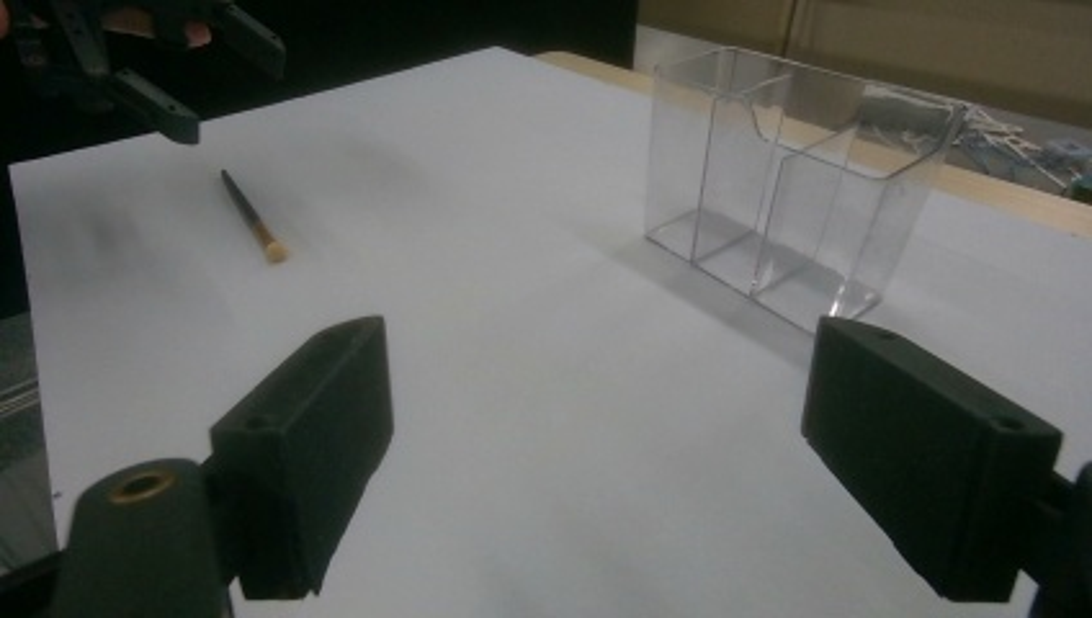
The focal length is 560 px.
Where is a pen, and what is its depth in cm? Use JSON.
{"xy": [274, 251], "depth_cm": 34.2}
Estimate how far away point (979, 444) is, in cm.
6.5
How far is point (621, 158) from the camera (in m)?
0.438
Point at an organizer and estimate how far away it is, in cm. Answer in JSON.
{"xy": [809, 171], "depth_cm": 23.9}
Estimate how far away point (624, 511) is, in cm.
21.1
